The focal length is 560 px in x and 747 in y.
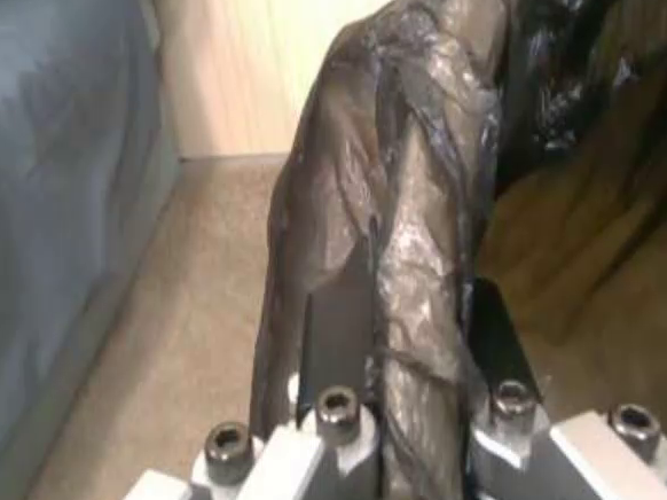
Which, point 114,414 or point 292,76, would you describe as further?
point 292,76

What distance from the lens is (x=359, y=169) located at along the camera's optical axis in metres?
0.139

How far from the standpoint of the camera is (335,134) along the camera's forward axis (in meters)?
0.145

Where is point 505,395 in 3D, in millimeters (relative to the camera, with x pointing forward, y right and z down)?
(101, 31, 20)

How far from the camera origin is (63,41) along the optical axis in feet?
2.039

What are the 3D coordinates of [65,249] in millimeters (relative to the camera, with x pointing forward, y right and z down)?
(599, -283, 0)

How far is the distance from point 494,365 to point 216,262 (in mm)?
735

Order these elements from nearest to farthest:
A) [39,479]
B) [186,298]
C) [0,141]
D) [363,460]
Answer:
1. [363,460]
2. [0,141]
3. [39,479]
4. [186,298]

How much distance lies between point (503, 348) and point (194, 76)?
84.5 centimetres

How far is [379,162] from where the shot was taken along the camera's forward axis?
136 mm

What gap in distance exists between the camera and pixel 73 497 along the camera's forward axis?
0.613m

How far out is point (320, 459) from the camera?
88 millimetres

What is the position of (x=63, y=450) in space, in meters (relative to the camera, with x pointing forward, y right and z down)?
(0.654, -0.313, 0.174)

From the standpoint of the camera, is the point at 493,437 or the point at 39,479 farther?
the point at 39,479

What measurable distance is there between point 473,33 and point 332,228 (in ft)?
0.156

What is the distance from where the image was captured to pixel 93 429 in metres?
0.663

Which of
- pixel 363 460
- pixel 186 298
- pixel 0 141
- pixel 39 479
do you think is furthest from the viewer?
pixel 186 298

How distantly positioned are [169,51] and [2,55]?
12.43 inches

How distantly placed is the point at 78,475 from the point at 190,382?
143mm

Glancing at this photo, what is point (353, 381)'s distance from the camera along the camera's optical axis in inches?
4.20

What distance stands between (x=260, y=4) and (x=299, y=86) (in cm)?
11.3

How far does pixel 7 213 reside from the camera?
0.522 metres

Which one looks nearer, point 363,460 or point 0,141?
point 363,460
